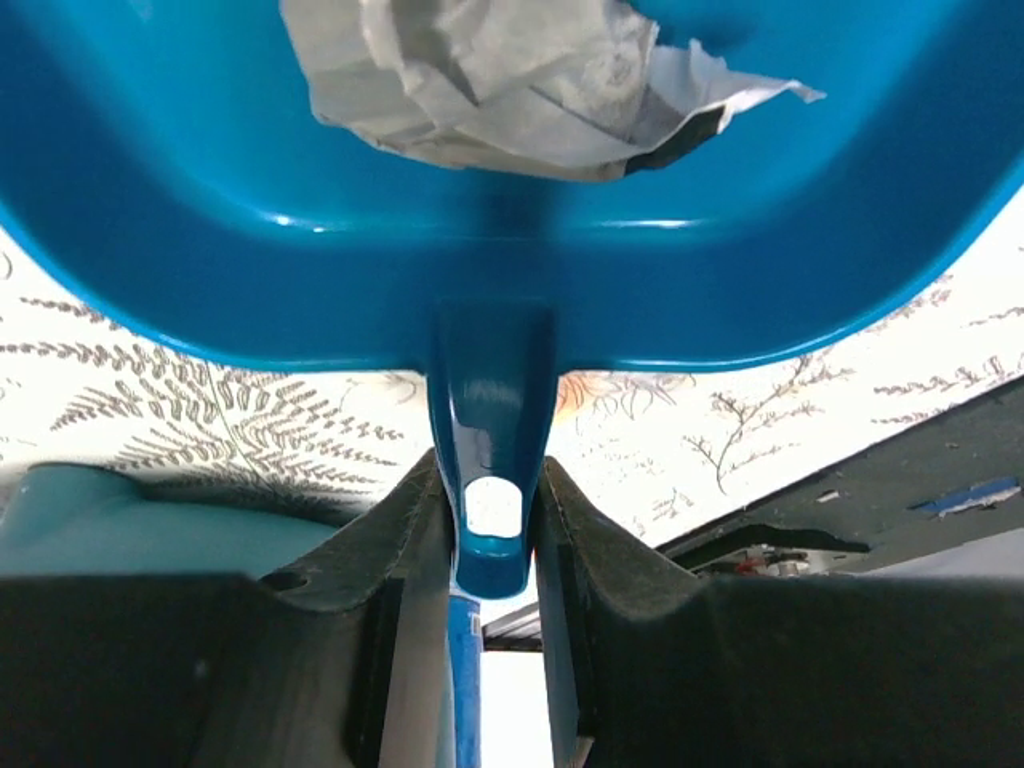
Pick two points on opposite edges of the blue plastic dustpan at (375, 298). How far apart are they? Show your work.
Actual size ~ 10.8 cm
Edge pixels: (84, 298), (908, 298)
Size in pixels = 908 - 84 = 824 px
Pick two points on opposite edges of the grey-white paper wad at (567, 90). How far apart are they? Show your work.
Actual size ~ 6.5 cm
Edge pixels: (311, 90), (813, 90)
Size in pixels = 813 - 311 = 502 px
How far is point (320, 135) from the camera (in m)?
0.092
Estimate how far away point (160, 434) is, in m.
0.178
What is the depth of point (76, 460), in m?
0.196
